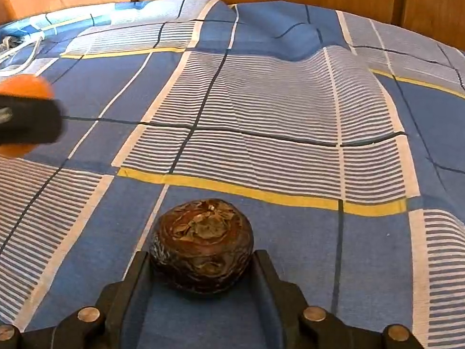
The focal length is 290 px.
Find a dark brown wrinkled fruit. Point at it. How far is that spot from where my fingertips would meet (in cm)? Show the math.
Where the fingertips would meet: pixel (202, 261), depth ≈ 12.9 cm
Dark brown wrinkled fruit: pixel (202, 243), depth ≈ 11.0 cm
Forward = object depth − fingertip depth = 11.0 − 12.9 = -1.9 cm
Right of the fingertips ≈ 0.0 cm
Down from the fingertips ≈ -1.3 cm
Straight-line distance = √(forward² + right² + down²) = √((-1.9)² + 0.0² + (-1.3)²) = 2.3 cm
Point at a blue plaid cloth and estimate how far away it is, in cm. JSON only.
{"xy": [405, 180], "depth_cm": 12.7}
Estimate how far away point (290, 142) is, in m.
0.173
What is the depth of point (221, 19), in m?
0.277
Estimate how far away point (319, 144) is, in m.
0.169
